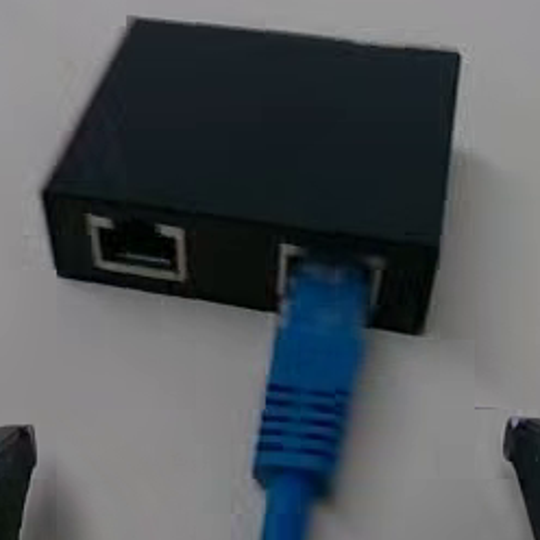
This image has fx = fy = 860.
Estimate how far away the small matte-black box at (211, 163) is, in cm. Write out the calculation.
Actual span ≈ 5.4 cm
Edge pixels: (68, 145), (445, 193)
Apparent span = √((445 − 68)² + (193 − 145)²) = 380 px
Distance = focal length × actual span ÷ apparent span = 860 × 5.4 ÷ 380 = 12.2 cm
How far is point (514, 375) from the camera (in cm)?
12.6
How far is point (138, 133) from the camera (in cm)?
12.7
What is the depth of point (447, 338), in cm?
13.0
